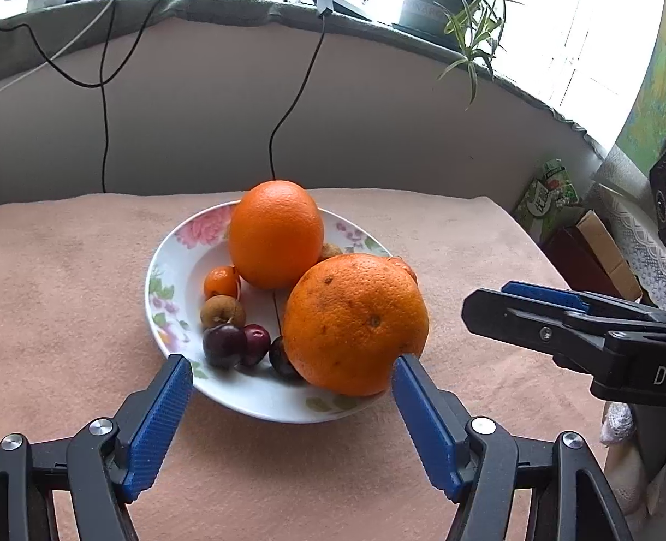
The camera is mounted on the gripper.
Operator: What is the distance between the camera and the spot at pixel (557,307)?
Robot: 4.2 inches
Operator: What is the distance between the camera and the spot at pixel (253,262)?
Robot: 7.9 inches
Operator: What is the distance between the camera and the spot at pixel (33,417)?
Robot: 4.7 inches
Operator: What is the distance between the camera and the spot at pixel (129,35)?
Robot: 10.1 inches
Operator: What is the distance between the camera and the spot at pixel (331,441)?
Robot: 6.8 inches
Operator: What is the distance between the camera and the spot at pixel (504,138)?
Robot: 23.9 inches
